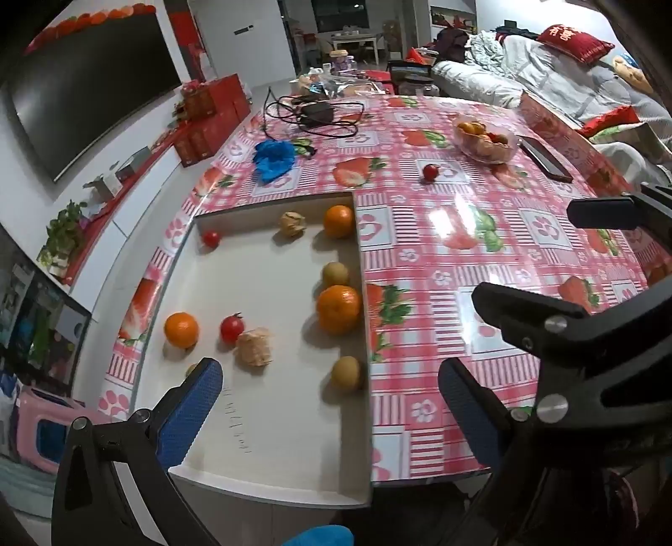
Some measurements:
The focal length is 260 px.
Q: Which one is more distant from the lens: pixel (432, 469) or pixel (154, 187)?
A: Pixel (154, 187).
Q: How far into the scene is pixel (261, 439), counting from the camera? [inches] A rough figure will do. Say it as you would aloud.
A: Seven inches.
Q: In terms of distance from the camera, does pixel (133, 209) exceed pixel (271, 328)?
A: Yes.
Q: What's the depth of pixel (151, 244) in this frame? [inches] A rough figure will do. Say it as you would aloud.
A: Forty-nine inches.
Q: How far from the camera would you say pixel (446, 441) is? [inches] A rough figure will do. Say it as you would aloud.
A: Six inches.
